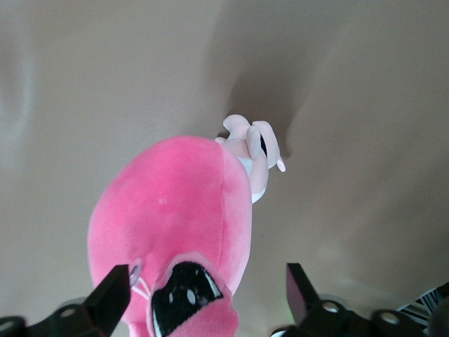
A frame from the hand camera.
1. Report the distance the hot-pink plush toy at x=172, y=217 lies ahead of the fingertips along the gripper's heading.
1.4cm.
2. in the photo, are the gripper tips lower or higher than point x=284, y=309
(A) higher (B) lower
A
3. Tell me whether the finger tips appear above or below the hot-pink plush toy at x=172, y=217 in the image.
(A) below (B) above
A
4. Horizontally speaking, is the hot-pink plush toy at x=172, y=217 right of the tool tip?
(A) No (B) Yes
A
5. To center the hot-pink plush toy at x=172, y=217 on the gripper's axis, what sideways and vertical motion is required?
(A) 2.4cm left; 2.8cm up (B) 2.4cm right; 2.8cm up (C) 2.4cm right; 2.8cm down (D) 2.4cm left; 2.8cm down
A
